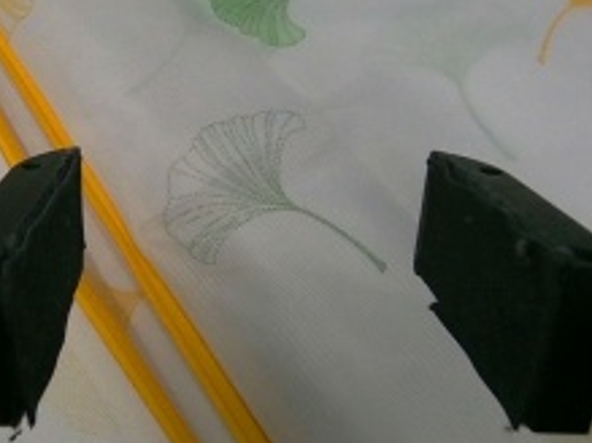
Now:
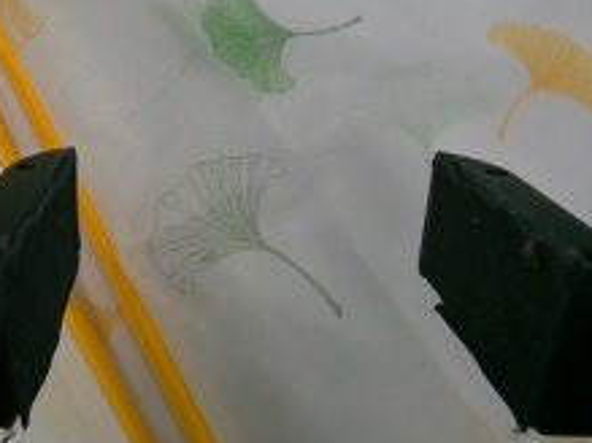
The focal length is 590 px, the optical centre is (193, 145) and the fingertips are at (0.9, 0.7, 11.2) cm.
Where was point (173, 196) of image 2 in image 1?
[185, 163]
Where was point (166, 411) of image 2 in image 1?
[201, 396]
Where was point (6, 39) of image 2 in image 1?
out of view
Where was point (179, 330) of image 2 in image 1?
[207, 306]
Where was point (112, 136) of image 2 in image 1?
[115, 110]
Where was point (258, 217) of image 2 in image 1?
[280, 175]
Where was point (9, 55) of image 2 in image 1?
[1, 42]
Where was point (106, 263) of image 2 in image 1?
[120, 242]
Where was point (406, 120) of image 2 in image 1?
[433, 57]
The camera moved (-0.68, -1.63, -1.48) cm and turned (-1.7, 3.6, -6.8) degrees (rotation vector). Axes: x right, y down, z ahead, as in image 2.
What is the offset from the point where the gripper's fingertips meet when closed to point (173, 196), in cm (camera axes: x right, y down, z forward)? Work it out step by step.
Match in image 1: (185, 163)
Lens distortion: small
With the camera's turn undone = (185, 163) rotated by (1.7, -3.6, 6.8) degrees = (147, 142)
Parallax in y = 142 - 196 = -54 px
Pixels from centre = 142 - 145 = -3 px
Depth = (focal length * move down - pixels from centre * move ahead) / parallax = (590 * (-1.63) - (-3) * (-1.48)) / (-54) = (-961.7 - 4.44) / (-54) = -966.14 / (-54) = 17.9 cm
Right of the camera = (x - centre x) * depth / focal length = (173 - 193) * 17.9 / 590 = -0.6 cm
Down from the camera = (y - centre y) * depth / focal length = (196 - 145) * 17.9 / 590 = 1.5 cm
Offset = (right, down, depth) - fingertips = (-0.6, 1.5, 17.9) - (0.9, 0.7, 11.2) = (-1.5, 0.8, 6.7) cm
Between the fingers? no
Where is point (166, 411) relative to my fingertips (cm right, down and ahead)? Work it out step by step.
Match in image 1: (201, 396)
Lens distortion: small
With the camera's turn undone = (201, 396) rotated by (1.7, -3.6, 6.8) degrees = (136, 373)
Parallax in y = 373 - 411 = -38 px
Pixels from centre = 373 - 145 = 228 px
Depth = (focal length * move down - pixels from centre * move ahead) / parallax = (590 * (-1.63) - 228 * (-1.48)) / (-38) = (-961.7 - (-337.44)) / (-38) = -624.26 / (-38) = 16.4 cm
Right of the camera = (x - centre x) * depth / focal length = (166 - 193) * 16.4 / 590 = -0.8 cm
Down from the camera = (y - centre y) * depth / focal length = (411 - 145) * 16.4 / 590 = 7.4 cm
Offset = (right, down, depth) - fingertips = (-0.8, 7.4, 16.4) - (0.9, 0.7, 11.2) = (-1.7, 6.7, 5.2) cm
Between the fingers? no
